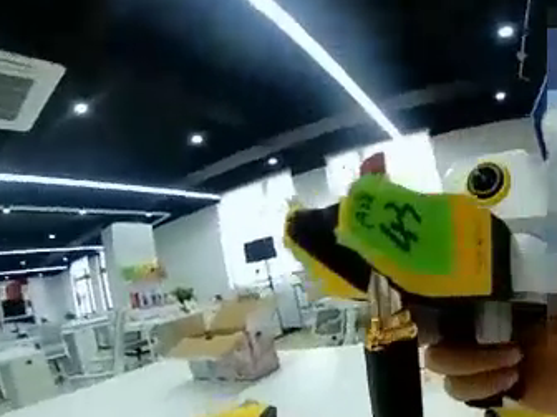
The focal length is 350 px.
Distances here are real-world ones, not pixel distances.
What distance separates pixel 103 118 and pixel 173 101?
799 mm

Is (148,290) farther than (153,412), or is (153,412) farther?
(148,290)

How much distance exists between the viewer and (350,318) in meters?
2.437

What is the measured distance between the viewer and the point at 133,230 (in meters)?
5.007

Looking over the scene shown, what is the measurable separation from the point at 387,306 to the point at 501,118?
522.3 cm

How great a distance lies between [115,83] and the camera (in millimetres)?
2874

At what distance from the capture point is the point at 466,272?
0.077 m

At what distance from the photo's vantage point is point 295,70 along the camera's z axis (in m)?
3.313

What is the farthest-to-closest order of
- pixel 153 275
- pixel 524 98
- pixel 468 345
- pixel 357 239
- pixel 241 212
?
pixel 241 212, pixel 153 275, pixel 524 98, pixel 468 345, pixel 357 239

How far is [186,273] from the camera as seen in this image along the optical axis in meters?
6.209

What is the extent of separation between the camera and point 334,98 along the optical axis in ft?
12.903

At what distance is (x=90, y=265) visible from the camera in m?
6.017

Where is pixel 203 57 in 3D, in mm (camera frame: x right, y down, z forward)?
(-739, -1327, 2873)

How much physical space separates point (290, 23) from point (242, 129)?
7.600 ft

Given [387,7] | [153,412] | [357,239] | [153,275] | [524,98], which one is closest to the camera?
[357,239]

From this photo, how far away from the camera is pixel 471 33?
2.691 meters

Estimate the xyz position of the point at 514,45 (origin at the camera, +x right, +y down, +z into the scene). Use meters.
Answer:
(2.286, -1.813, 2.745)

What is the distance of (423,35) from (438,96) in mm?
1058

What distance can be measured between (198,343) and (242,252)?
5020 mm

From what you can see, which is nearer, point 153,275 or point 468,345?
point 468,345

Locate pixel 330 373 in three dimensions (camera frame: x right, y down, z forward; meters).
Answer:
(0.104, 0.372, 0.725)

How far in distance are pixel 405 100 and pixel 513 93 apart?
1.458 m

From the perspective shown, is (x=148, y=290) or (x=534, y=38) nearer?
(x=534, y=38)
